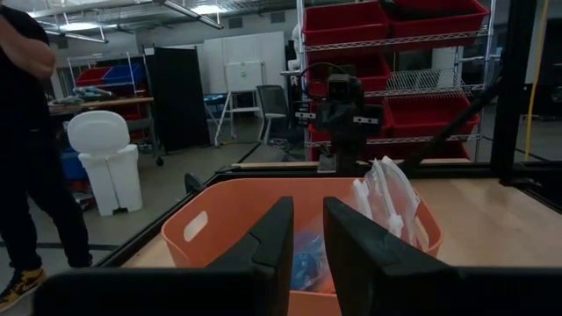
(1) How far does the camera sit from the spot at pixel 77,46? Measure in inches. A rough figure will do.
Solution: 209 inches
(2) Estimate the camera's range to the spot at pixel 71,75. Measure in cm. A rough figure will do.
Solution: 488 centimeters
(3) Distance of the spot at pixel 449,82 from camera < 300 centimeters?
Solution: yep
